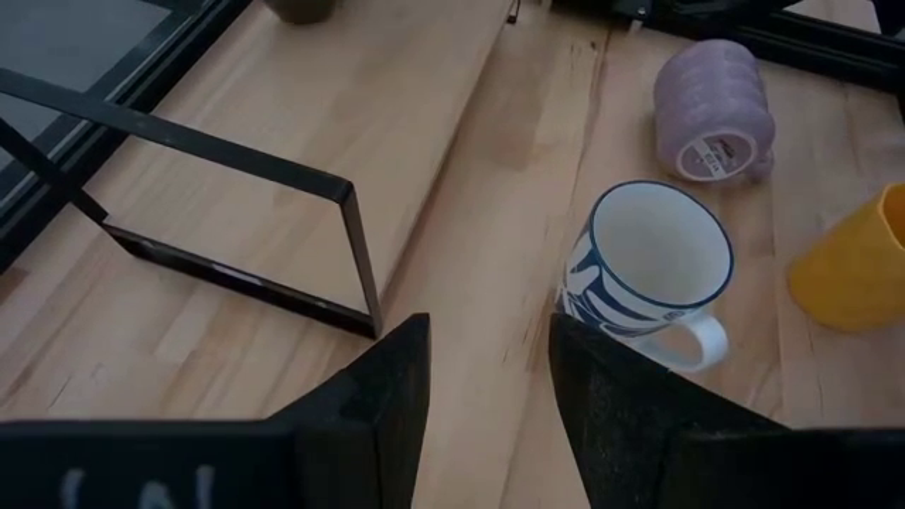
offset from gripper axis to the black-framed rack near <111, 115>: left by 14.8 centimeters; up by 4.8 centimeters
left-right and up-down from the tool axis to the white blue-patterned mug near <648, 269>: right by 9.7 centimeters; down by 3.7 centimeters
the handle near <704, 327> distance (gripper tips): 19.0 centimeters
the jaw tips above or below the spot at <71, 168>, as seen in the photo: below
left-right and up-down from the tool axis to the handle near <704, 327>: right by 12.6 centimeters; down by 6.5 centimeters
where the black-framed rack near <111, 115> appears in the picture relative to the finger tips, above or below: above
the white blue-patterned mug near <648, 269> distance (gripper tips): 17.6 centimeters
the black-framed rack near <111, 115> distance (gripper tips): 18.0 centimeters
